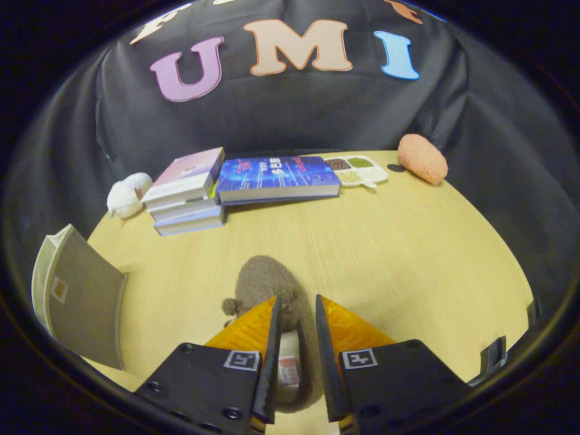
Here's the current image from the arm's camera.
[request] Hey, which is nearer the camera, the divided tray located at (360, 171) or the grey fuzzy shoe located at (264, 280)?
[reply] The grey fuzzy shoe
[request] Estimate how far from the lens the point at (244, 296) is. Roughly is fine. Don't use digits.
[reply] Twenty-one centimetres
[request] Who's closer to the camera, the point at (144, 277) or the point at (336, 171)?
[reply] The point at (144, 277)
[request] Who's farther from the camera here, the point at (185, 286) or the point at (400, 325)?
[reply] The point at (185, 286)
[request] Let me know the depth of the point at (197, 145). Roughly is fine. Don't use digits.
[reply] Sixty-eight centimetres
